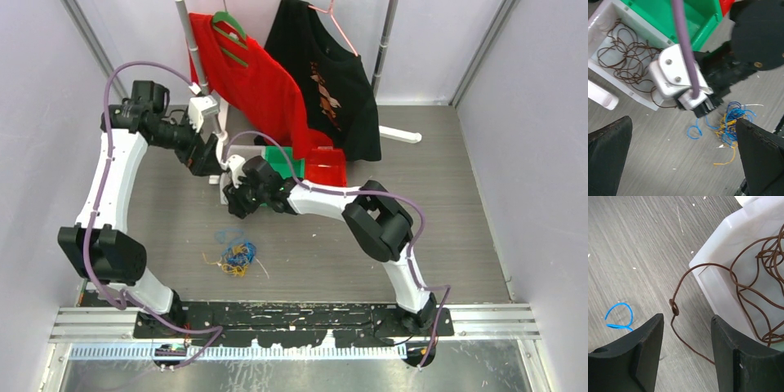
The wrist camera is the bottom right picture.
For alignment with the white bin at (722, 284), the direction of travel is right.
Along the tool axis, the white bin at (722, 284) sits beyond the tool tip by 2.1 cm.
